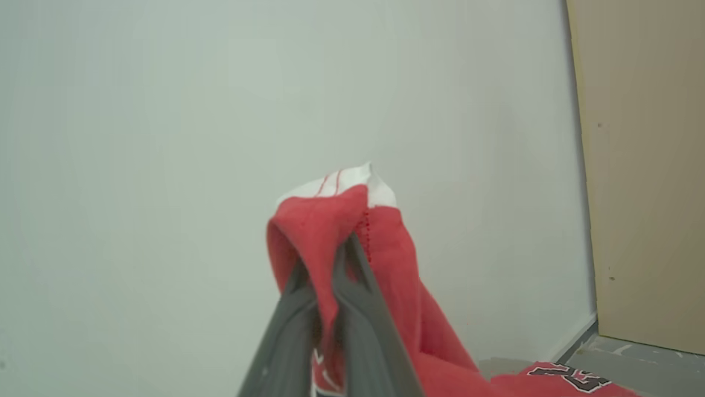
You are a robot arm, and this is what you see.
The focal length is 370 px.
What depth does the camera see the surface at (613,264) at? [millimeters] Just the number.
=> 1205
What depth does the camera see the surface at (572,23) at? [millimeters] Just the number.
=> 1169
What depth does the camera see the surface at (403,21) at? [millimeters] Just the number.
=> 795
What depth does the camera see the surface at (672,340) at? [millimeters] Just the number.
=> 1102
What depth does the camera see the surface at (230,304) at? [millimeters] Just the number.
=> 515
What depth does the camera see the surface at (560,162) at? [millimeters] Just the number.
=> 1182
